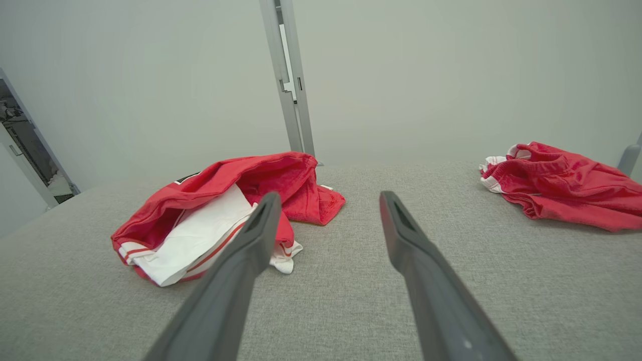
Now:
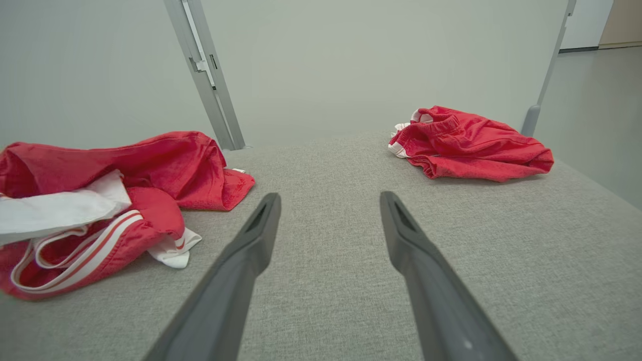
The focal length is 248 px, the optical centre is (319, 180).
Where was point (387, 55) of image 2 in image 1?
[469, 83]
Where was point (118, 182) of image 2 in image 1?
[237, 189]
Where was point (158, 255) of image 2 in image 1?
[271, 260]
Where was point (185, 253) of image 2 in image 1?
[290, 260]
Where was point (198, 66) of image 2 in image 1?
[285, 87]
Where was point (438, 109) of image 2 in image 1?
[538, 146]
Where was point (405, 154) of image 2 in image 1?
[500, 190]
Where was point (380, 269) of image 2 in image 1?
[485, 308]
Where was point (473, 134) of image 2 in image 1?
[583, 177]
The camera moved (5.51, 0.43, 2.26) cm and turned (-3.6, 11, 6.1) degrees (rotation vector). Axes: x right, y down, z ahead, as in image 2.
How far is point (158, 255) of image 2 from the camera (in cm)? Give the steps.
Match in image 1: (271, 260)
Lens distortion: small
With the camera's turn undone = (271, 260) rotated by (3.6, -11, -6.1) degrees = (229, 254)
Parallax in x = 229 - 158 = 71 px
Pixels from centre = 229 - 319 = -90 px
Depth = (focal length * move right - pixels from centre * move ahead) / parallax = (248 * 5.51 - (-90) * 2.26) / 71 = (1366.48 - (-203.4)) / 71 = 1569.88 / 71 = 22.1 cm
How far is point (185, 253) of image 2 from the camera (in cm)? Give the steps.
Match in image 1: (290, 260)
Lens distortion: small
With the camera's turn undone = (290, 260) rotated by (3.6, -11, -6.1) degrees = (249, 251)
Parallax in x = 249 - 185 = 64 px
Pixels from centre = 249 - 319 = -70 px
Depth = (focal length * move right - pixels from centre * move ahead) / parallax = (248 * 5.51 - (-70) * 2.26) / 64 = (1366.48 - (-158.2)) / 64 = 1524.68 / 64 = 23.8 cm
